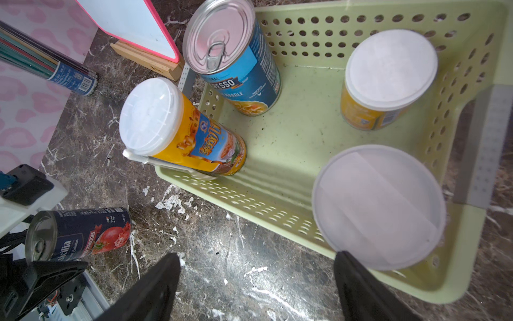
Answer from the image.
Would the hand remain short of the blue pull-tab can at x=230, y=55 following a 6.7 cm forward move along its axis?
Yep
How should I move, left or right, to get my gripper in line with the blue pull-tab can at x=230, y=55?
left
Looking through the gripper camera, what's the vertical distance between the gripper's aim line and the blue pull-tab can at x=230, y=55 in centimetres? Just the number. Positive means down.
-9.5
